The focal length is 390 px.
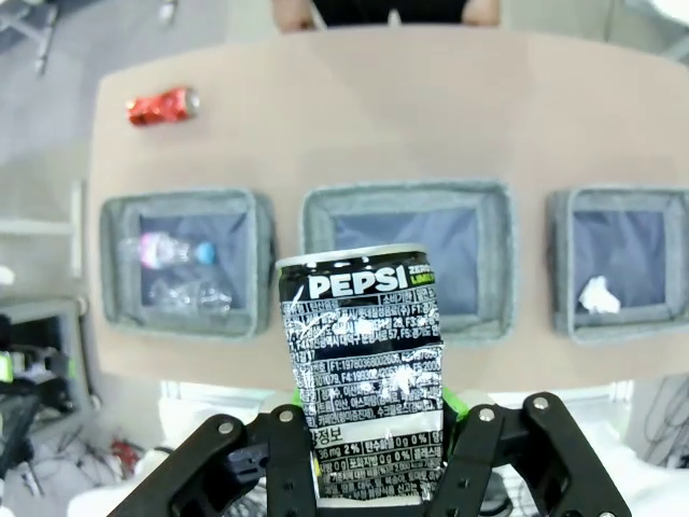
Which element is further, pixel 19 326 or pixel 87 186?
pixel 87 186

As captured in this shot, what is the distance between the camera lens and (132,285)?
638 millimetres

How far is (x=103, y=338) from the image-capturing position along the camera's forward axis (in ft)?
2.19

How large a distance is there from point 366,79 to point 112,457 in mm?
2173

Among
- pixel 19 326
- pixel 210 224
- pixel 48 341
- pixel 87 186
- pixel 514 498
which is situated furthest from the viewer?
pixel 87 186

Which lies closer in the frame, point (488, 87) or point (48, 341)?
point (488, 87)

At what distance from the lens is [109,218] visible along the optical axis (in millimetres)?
582

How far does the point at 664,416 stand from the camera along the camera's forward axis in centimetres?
134.5

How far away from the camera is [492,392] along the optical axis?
1.896 feet

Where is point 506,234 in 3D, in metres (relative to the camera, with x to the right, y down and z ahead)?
(0.230, -0.048, 0.520)

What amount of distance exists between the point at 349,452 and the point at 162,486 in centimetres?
5.3

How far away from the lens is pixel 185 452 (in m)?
0.09

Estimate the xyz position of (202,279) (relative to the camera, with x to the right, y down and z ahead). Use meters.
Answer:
(-0.229, 0.018, 0.623)

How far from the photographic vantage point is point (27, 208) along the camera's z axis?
174.3cm

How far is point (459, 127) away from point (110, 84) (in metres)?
0.67

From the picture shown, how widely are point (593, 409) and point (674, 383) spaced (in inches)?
50.05

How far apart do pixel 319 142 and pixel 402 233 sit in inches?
7.46

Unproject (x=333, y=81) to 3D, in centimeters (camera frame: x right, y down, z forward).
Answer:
(-1.5, -29.8, 58.0)

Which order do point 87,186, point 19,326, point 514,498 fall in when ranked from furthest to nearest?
point 87,186 → point 19,326 → point 514,498

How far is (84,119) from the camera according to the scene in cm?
166.3

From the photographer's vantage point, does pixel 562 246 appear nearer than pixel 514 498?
Yes

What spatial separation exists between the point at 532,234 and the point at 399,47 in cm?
36.1

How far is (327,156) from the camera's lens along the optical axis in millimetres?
590
